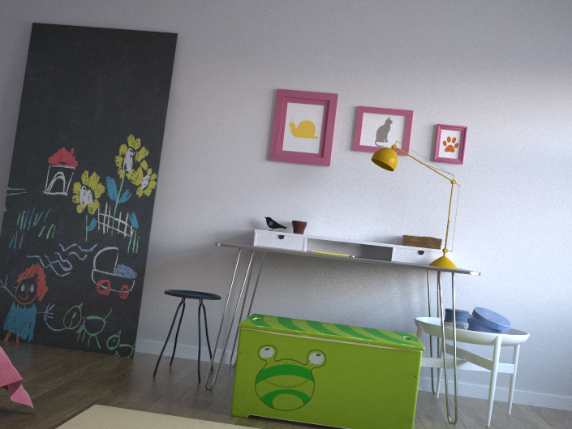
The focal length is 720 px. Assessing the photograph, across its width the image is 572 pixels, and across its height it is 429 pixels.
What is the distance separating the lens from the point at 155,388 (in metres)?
3.50

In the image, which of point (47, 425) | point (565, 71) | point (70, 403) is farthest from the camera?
point (565, 71)

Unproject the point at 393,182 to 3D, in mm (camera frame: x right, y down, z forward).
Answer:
(643, -193, 4375)

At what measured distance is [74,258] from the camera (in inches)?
172

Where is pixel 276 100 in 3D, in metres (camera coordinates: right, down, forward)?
(-0.06, -0.70, 4.44)

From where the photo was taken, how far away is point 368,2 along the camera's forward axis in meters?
4.44

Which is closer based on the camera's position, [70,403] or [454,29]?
[70,403]

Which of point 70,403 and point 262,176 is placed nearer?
point 70,403

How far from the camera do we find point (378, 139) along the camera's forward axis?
173 inches

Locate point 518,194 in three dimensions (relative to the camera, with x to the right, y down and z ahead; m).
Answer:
(1.37, -0.12, 4.31)

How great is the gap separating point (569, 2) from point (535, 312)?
1.82 meters

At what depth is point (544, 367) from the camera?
167 inches

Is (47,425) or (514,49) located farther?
(514,49)

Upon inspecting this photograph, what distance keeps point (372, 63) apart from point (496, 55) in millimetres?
724

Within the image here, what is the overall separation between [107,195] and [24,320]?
0.93m

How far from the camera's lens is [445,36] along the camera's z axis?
439 cm

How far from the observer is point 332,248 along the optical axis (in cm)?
437

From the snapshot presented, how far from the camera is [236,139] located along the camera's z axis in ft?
14.7

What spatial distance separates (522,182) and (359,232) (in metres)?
1.00

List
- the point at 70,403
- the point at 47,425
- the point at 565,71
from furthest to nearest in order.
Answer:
the point at 565,71, the point at 70,403, the point at 47,425

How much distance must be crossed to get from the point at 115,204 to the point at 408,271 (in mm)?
1828

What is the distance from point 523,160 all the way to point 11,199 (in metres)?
3.12

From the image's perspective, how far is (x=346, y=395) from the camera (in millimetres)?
3104
